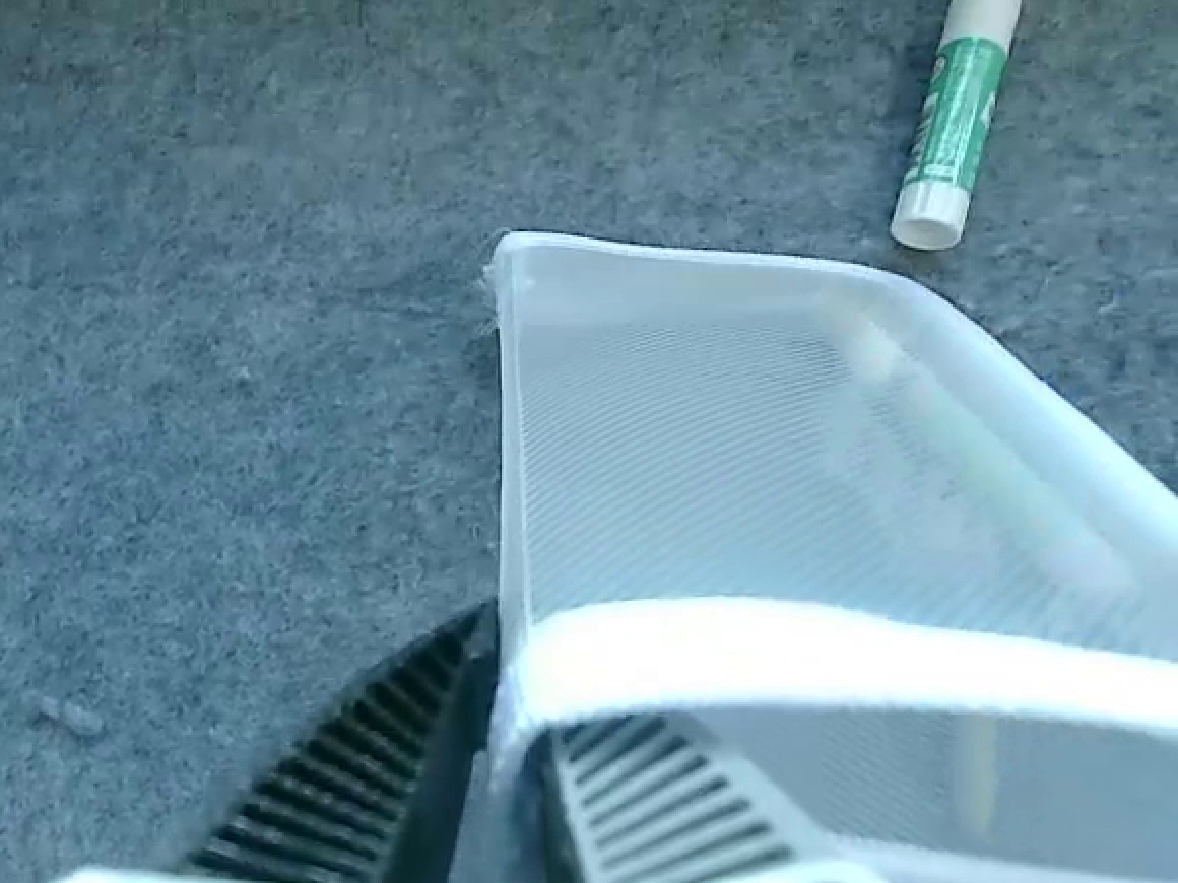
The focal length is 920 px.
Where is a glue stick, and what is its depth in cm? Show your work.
Pixel: (931, 208)
Opposite edges: (922, 113), (987, 129)
Span in the image = √((987 - 922)² + (129 - 113)²) = 67 px
Real span ≈ 1.9 cm
Depth = focal length × real span / span in the image = 920 × 1.9 / 67 = 26.1 cm
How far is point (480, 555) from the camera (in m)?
0.28
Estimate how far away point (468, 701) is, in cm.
11.5
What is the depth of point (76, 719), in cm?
29.9
